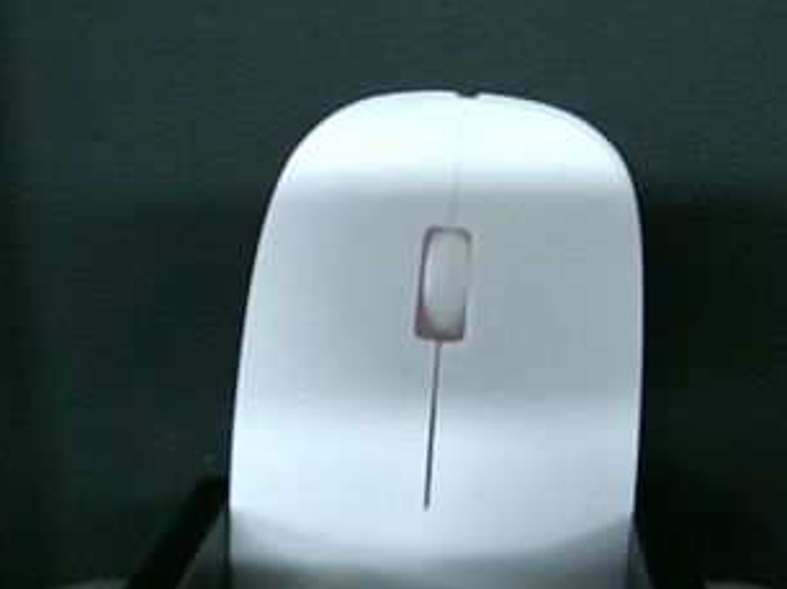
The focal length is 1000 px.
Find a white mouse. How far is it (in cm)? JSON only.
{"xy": [441, 371], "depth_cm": 13.6}
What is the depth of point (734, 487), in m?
0.169
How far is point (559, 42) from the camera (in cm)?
16.5
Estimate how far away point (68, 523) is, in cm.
17.5
